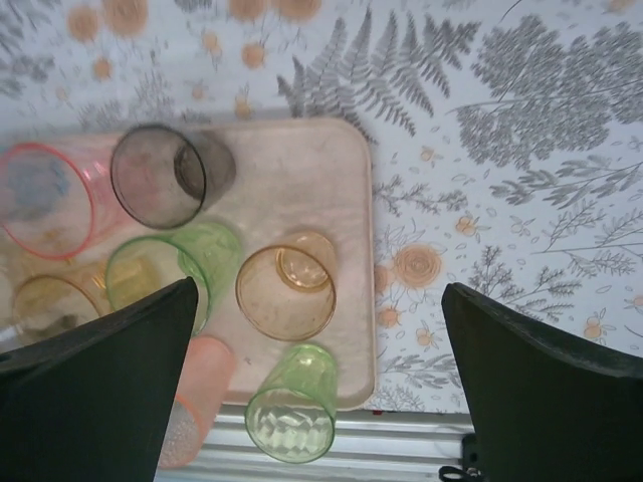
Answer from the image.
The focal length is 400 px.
the metal rail near (x=402, y=442) / the pale pink tray near (x=301, y=171) distance	28.4 cm
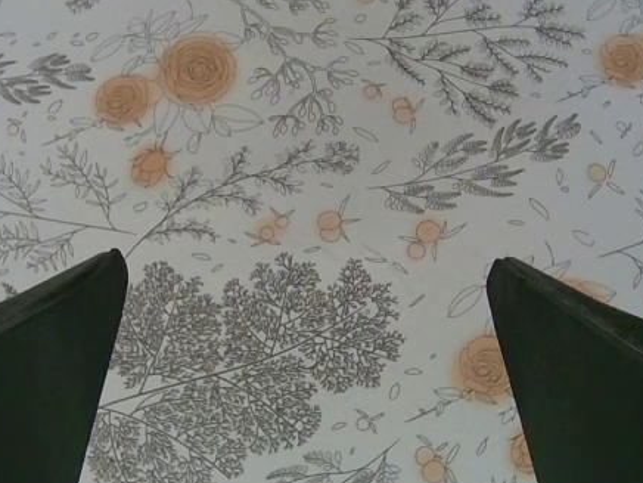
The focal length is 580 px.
point (x=165, y=226) / point (x=304, y=265) distance	6.9 cm
